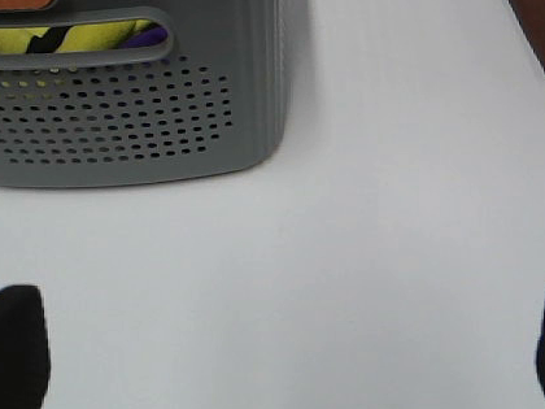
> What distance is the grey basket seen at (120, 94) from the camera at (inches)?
14.3 in.
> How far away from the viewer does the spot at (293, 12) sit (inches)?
21.4 in.
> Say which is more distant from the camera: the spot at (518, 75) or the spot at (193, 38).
The spot at (518, 75).
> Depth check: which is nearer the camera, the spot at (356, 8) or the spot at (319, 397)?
The spot at (319, 397).
